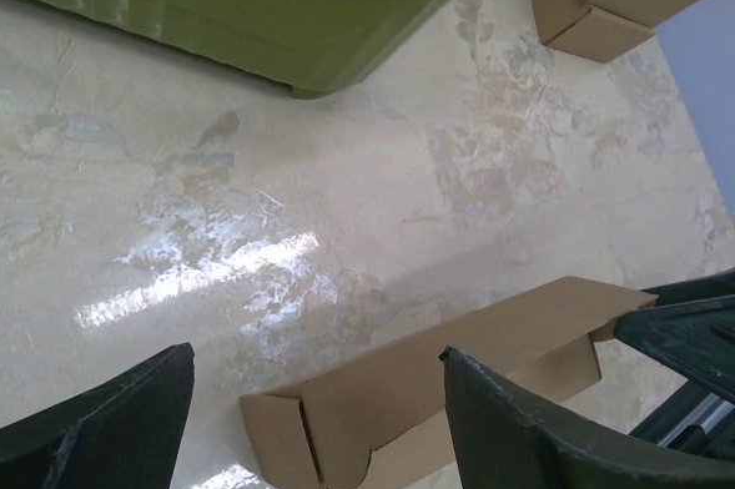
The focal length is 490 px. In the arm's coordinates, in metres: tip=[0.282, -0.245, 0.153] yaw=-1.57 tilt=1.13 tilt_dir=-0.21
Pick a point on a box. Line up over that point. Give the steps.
Box: at (345, 437)
Spot straight below the gripper: (221, 377)
Gap right in the image ~ 0.022 m
Gap up in the image ~ -0.025 m
Image right, in the arm's axes = (cos(yaw), sin(yaw)) = (cos(-1.57), sin(-1.57)) = (0.001, -1.000)
Image up, in the arm's axes = (-sin(yaw), cos(yaw)) = (1.000, 0.001)
Move = gap right * image right + gap up * image up = 0.022 * (0.001, -1.000) + (-0.025) * (1.000, 0.001) = (-0.025, -0.022) m
Target = tip + move = (0.282, -0.245) + (-0.025, -0.022) = (0.257, -0.267) m
Length of the move = sqrt((-0.025)**2 + (-0.022)**2) = 0.033 m
Lined up already (within 0.02 m)? 0.033 >= 0.02, so no
